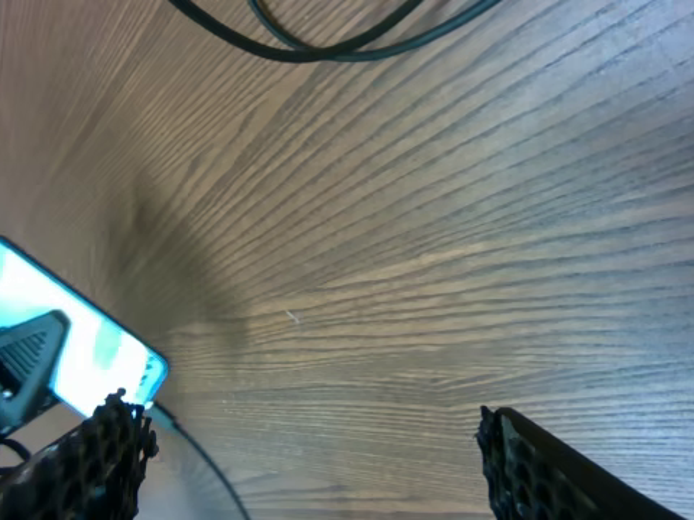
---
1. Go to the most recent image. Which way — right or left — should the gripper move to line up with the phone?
left
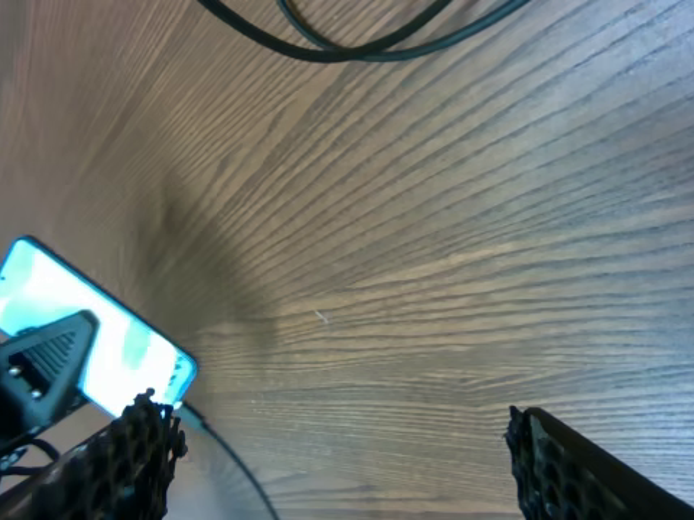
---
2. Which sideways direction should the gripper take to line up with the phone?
left
